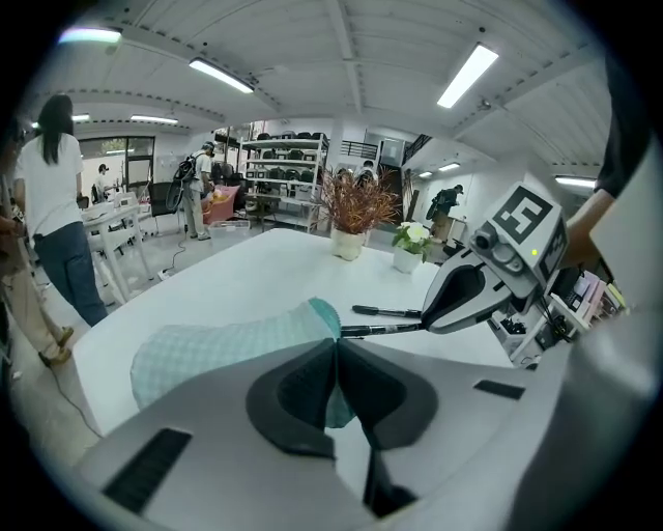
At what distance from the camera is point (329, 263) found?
1.391ft

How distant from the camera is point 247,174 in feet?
10.494

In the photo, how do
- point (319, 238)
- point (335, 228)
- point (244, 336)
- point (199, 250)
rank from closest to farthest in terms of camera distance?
point (244, 336)
point (335, 228)
point (319, 238)
point (199, 250)

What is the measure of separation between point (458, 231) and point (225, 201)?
5.123 m

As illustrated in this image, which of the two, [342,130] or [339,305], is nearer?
[339,305]

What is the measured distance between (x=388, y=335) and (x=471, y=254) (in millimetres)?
168

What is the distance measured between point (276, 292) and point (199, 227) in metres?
2.724

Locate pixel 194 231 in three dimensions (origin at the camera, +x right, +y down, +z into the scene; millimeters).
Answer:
(-2337, -545, 2099)

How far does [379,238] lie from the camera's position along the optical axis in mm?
3774

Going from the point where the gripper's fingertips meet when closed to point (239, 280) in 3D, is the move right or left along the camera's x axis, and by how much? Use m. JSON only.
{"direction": "left", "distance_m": 0.197}

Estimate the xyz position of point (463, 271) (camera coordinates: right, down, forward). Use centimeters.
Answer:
(16.6, 0.9, 16.5)

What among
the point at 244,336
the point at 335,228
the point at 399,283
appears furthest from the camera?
the point at 335,228

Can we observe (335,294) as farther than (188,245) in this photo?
No

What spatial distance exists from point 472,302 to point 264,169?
4.077m

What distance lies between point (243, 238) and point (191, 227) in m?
1.035

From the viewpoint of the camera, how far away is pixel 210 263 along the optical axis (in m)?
0.320

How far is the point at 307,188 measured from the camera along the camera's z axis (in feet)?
9.684

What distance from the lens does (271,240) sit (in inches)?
20.10

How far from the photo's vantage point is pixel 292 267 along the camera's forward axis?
0.376 metres

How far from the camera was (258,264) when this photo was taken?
0.356m

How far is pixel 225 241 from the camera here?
6.722 feet

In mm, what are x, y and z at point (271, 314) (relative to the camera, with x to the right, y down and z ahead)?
(-96, 80, 230)

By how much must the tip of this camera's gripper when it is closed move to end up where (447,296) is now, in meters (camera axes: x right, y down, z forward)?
(0.141, -0.011, 0.066)

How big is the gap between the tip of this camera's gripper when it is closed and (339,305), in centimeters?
17.0

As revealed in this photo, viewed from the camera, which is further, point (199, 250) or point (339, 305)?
point (199, 250)

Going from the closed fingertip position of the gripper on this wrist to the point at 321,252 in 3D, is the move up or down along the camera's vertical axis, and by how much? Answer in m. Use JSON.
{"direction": "up", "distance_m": 0.089}

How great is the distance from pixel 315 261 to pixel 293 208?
12.865 feet
